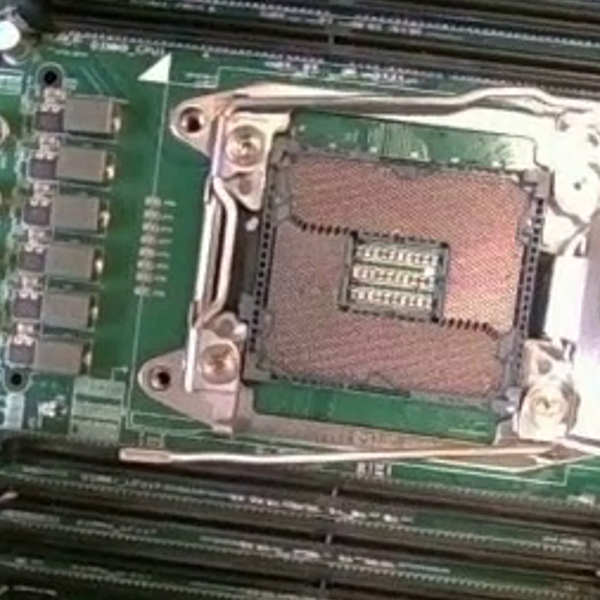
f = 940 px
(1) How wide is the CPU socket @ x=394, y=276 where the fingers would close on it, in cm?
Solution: 5.8
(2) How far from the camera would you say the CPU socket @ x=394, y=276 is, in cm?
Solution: 20.0
